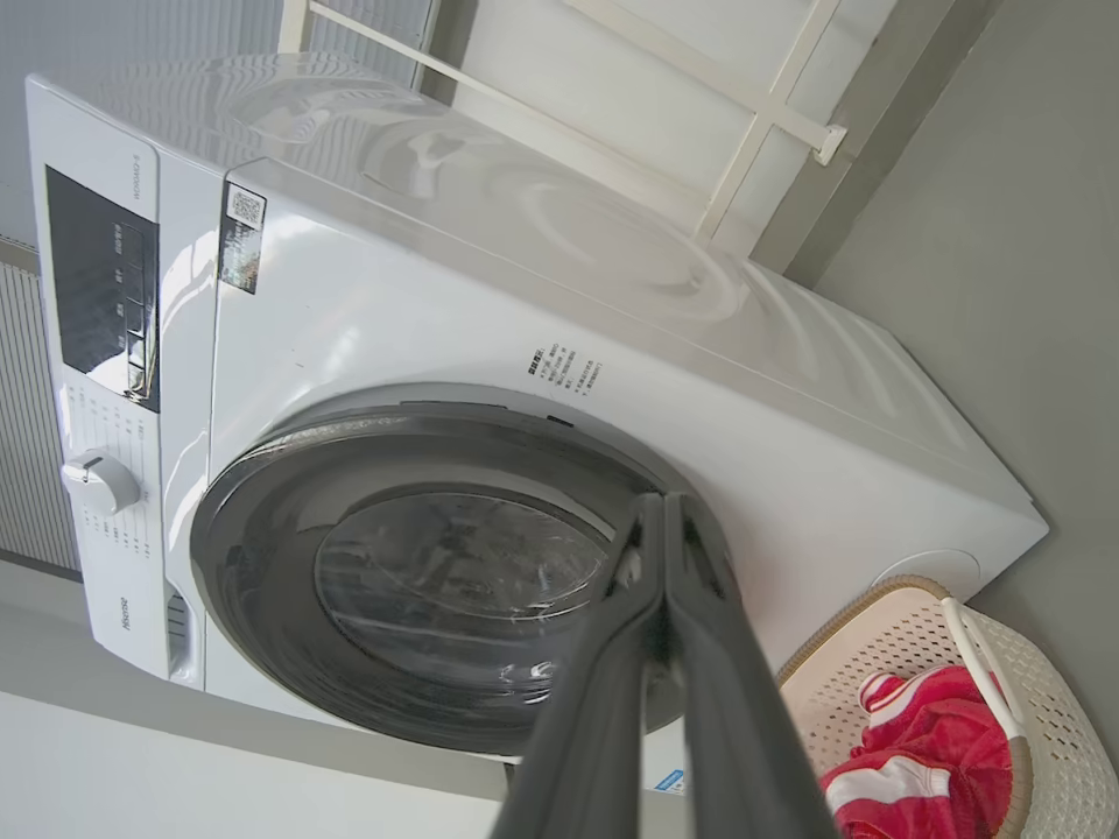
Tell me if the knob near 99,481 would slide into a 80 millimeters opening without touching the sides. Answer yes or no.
yes
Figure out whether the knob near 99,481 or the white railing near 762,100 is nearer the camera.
the knob
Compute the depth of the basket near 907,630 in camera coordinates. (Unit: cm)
55.2 centimeters
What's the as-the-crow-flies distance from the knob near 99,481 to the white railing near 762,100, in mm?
1225 millimeters
